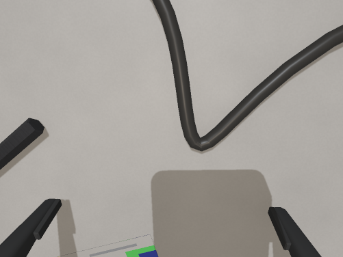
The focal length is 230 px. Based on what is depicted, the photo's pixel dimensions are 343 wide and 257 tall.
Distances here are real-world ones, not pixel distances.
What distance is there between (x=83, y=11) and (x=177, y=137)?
2.61 inches

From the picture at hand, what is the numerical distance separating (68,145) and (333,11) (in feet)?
0.412

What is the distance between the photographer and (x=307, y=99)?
9.7 cm

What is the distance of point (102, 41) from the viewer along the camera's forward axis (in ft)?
0.317

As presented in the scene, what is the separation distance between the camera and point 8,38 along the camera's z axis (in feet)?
0.323

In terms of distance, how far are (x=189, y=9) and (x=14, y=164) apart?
108 mm

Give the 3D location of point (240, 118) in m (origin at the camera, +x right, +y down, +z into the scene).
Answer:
(0.028, -0.004, 0.094)

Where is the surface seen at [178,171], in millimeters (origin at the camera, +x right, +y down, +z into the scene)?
(4, 20, 107)

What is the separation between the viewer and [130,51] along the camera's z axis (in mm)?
97

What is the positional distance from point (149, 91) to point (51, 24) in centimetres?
4.9

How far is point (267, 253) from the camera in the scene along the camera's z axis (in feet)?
0.372

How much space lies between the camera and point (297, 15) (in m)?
0.090

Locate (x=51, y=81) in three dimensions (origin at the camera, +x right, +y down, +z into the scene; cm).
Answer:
(-5.3, -2.1, 10.1)

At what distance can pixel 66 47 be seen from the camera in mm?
98

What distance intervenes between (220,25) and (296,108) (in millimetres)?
48

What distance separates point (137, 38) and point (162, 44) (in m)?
0.011

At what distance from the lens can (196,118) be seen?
0.101m

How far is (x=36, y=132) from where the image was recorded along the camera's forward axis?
0.100m
